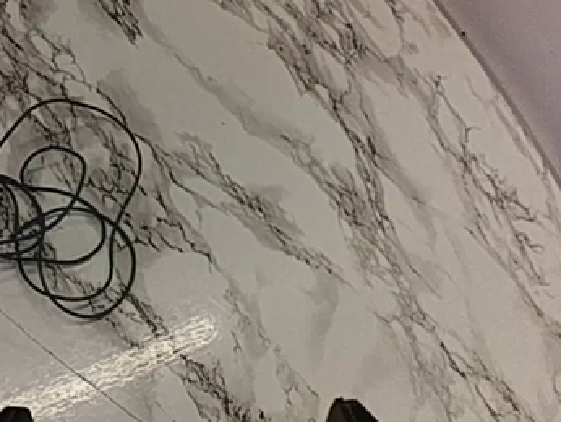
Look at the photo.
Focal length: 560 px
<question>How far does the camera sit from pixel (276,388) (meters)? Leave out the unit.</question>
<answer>0.292</answer>
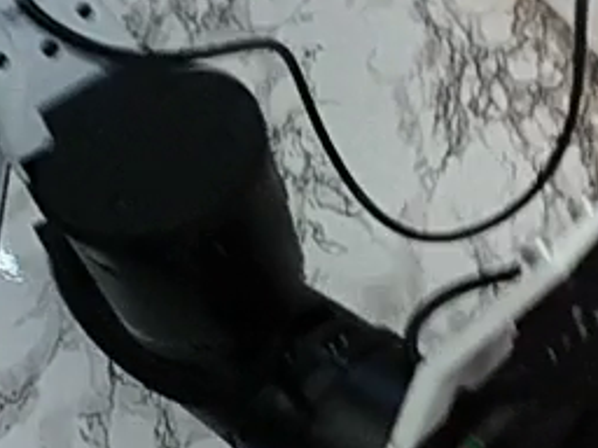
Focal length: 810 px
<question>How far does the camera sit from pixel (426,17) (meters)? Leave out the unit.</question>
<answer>0.577</answer>
